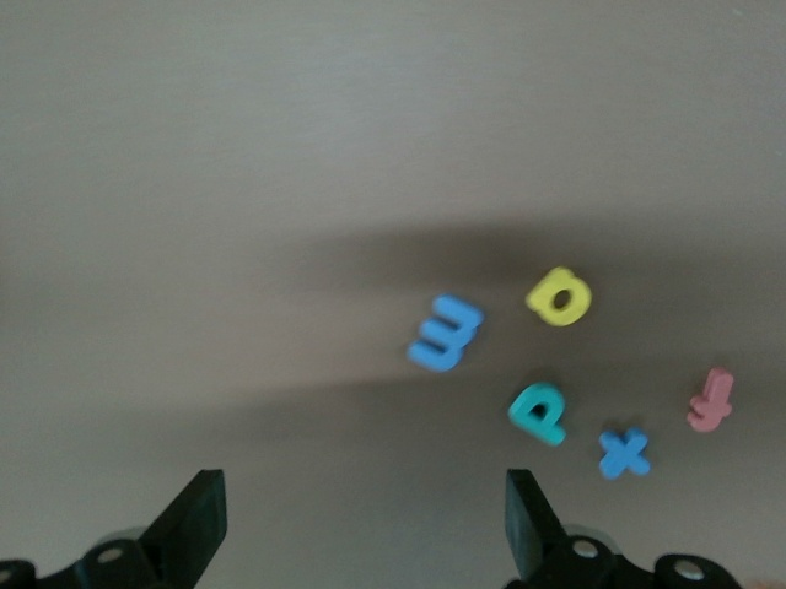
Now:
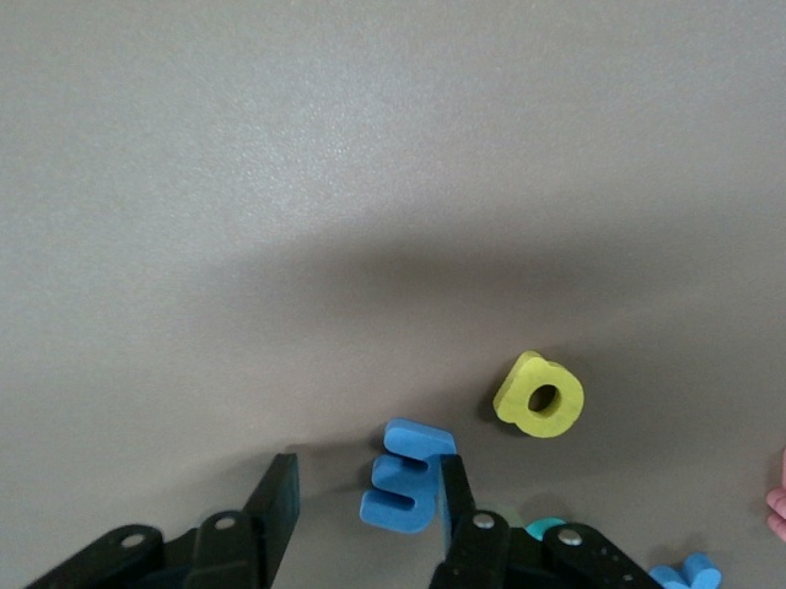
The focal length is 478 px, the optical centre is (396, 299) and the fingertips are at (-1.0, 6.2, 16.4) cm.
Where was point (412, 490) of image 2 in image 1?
[446, 343]
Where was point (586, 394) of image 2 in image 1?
[591, 301]
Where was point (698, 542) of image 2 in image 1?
[638, 420]
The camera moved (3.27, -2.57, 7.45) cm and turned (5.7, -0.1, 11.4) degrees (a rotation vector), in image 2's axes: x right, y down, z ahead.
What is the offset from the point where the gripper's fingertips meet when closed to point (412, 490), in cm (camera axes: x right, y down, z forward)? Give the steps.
Same point in image 1: (446, 343)
Lens distortion: small
With the camera's turn undone = (446, 343) rotated by (-5.7, 0.1, -11.4) degrees = (460, 380)
Shift in y = 380 − 490 = -110 px
Pixels from centre = 380 − 299 = 81 px
Depth = (focal length × move down − pixels from centre × move ahead) / shift = (478 × (-2.57) − 81 × 7.45) / (-110) = (-1228.46 − 603.45) / (-110) = -1831.91 / (-110) = 16.7 cm
Right of the camera = (x − centre x) × depth / focal length = (412 − 396) × 16.7 / 478 = 0.6 cm
Down from the camera = (y − centre y) × depth / focal length = (490 − 299) × 16.7 / 478 = 6.7 cm
Offset = (right, down, depth) − fingertips = (0.6, 6.7, 16.7) − (-1.0, 6.2, 16.4) = (1.6, 0.5, 0.3) cm
Would the fingertips close on that exact spot? yes
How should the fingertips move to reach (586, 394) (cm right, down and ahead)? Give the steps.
Same point in image 1: (591, 301)
Lens distortion: small
With the camera's turn undone = (591, 301) rotated by (-5.7, 0.1, -11.4) degrees = (593, 310)
Shift in y = 310 − 394 = -84 px
Pixels from centre = 310 − 299 = 11 px
Depth = (focal length × move down − pixels from centre × move ahead) / shift = (478 × (-2.57) − 11 × 7.45) / (-84) = (-1228.46 − 81.95) / (-84) = -1310.41 / (-84) = 15.6 cm
Right of the camera = (x − centre x) × depth / focal length = (586 − 396) × 15.6 / 478 = 6.2 cm
Down from the camera = (y − centre y) × depth / focal length = (394 − 299) × 15.6 / 478 = 3.1 cm
Offset = (right, down, depth) − fingertips = (6.2, 3.1, 15.6) − (-1.0, 6.2, 16.4) = (7.2, -3.1, -0.8) cm
Would the fingertips close on that exact spot? no
